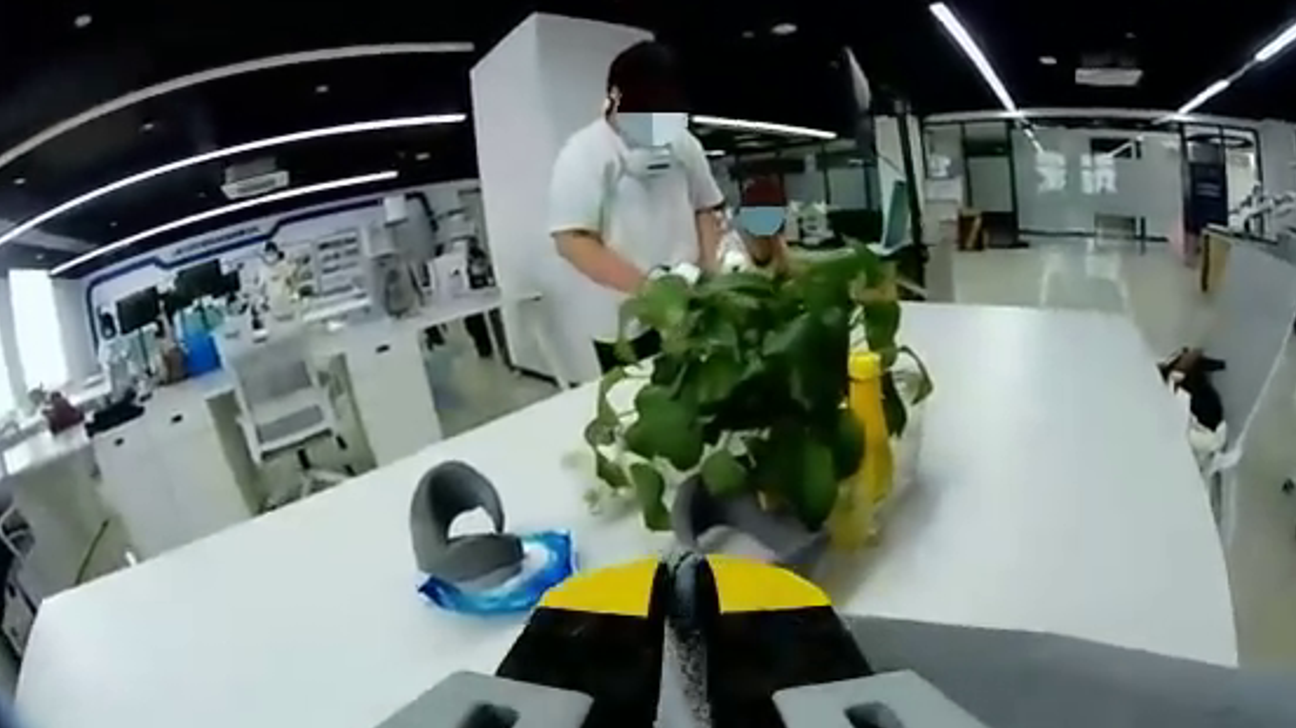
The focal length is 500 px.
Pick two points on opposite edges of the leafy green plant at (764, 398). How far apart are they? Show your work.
True size ≈ 38.7 cm
Endpoints: (588, 426), (925, 374)
Size in the image = √((925 − 588)² + (426 − 374)²) = 341 px
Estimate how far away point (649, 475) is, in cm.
49.7
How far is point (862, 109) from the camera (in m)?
1.514
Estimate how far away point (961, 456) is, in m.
0.609
